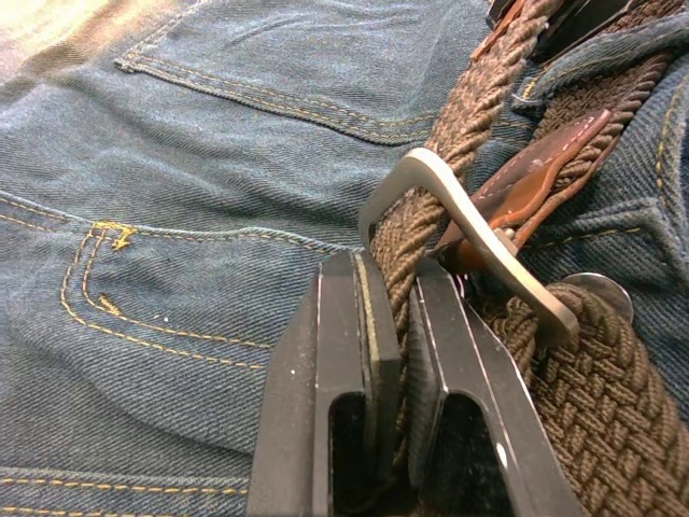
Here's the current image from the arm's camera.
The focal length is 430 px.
**distance from camera to the silver buckle at column 474, row 232, in m? No need to be exact. Digits only.**
0.06

**What depth does the camera see the point at column 554, row 126 at, in m? No need to be exact. Digits only.**
0.10

**Can you estimate how far the point at column 554, row 126 is from the dark-brown braided belt at column 580, row 387, in m? No need to be exact. Digits only.**
0.06

**The point at column 567, row 265 vs the point at column 139, row 39, which is nearer the lens?**
point at column 567, row 265

**What is the distance between the silver buckle at column 474, row 232 and the point at column 594, row 367, measured point to point, in m? No need to be exact. Digits only.**
0.03

